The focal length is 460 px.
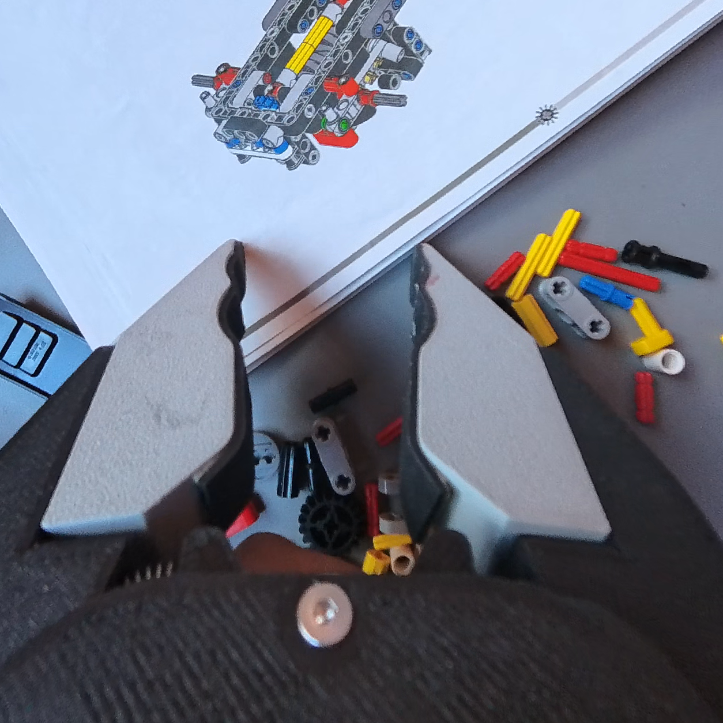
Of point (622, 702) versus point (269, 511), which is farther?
point (269, 511)

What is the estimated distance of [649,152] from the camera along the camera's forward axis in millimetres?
151

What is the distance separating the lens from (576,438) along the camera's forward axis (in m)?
0.08

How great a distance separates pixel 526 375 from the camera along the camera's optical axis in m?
0.09

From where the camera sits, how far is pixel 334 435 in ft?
0.49

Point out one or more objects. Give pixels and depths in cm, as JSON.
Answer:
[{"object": "open instruction booklet", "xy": [195, 37], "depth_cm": 13.9}, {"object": "grey table", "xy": [704, 108], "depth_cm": 14.9}]

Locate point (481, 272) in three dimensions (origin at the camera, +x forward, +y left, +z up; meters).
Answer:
(0.154, -0.040, 0.031)

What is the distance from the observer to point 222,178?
14.5cm

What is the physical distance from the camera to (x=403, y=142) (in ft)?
0.47

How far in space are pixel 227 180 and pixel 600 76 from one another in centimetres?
12.1

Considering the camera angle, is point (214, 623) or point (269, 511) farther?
point (269, 511)

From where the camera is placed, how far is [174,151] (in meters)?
0.14

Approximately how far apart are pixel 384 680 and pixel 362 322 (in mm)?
114

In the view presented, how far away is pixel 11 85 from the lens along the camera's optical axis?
141mm

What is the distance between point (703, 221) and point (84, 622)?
188 mm

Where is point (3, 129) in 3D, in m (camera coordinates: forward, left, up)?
(0.143, 0.125, 0.081)

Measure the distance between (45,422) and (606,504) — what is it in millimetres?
86
